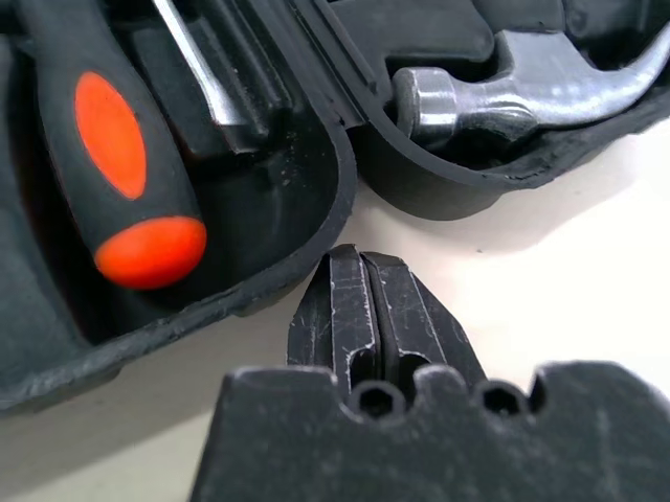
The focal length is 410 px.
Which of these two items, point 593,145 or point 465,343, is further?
point 593,145

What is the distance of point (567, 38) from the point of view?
0.436ft

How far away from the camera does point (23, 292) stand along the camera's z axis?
0.08 meters

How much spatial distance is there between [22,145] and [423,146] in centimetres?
9.7

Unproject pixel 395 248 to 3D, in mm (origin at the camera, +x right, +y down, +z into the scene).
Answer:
(18, -1, 116)

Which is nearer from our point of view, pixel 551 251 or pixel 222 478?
pixel 222 478

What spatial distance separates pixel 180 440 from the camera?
0.09 metres

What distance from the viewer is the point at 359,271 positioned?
8.3 centimetres

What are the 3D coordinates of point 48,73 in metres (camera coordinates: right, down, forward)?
(-0.067, -0.042, 0.096)

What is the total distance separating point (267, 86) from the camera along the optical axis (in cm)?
10.4

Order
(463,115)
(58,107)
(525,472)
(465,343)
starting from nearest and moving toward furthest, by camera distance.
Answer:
(525,472)
(465,343)
(58,107)
(463,115)

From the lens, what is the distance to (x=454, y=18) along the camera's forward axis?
125mm

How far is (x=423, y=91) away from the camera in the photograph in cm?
11.2

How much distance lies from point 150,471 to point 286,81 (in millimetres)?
95

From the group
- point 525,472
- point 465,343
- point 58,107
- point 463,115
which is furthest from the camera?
point 463,115

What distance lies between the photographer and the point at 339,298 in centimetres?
7.4

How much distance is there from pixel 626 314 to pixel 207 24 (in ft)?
0.48

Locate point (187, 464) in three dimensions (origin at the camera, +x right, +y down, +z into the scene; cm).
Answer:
(-3.0, 4.5, 8.6)

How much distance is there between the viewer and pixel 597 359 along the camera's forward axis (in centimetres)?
11.1

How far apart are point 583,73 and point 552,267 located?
6.0 cm

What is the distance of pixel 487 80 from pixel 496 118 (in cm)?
1.5

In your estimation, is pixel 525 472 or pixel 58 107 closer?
pixel 525 472

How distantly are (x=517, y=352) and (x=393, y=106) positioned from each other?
0.242 feet
